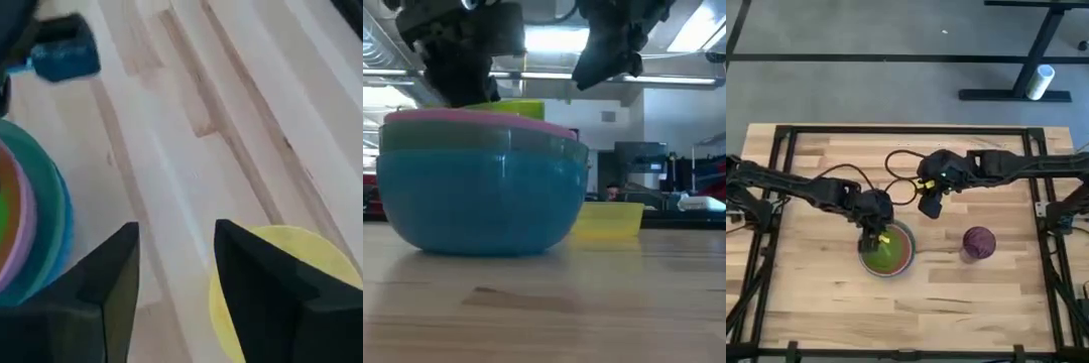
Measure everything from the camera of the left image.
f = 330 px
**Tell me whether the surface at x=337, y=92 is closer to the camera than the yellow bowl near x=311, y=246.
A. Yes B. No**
B.

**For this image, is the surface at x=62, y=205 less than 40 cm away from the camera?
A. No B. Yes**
B.

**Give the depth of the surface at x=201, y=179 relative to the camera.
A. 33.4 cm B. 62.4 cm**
A.

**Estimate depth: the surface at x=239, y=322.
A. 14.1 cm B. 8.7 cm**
B.

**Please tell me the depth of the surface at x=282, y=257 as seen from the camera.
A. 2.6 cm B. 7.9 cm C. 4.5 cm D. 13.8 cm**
B.

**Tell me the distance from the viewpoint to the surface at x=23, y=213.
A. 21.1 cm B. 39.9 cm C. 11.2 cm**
A.

